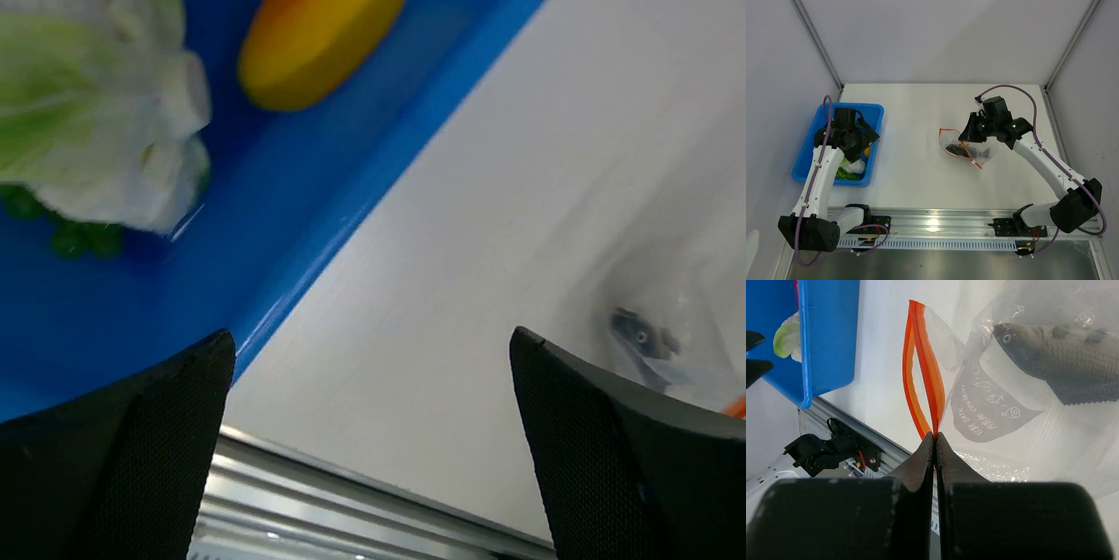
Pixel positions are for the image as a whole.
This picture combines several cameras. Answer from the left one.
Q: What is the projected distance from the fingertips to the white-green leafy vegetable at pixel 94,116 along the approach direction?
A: ~74 millimeters.
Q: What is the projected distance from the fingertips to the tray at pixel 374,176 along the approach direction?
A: ~57 millimeters.
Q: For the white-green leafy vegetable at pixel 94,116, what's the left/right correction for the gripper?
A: 103 millimeters left.
